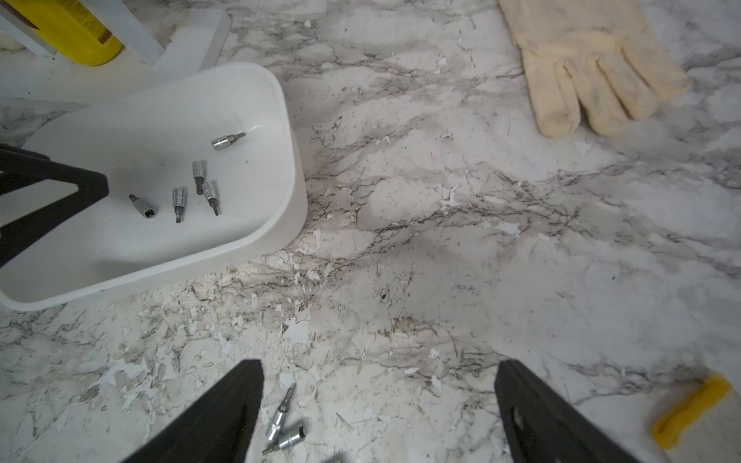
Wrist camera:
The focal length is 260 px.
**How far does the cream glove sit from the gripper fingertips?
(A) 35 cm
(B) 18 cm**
(A)

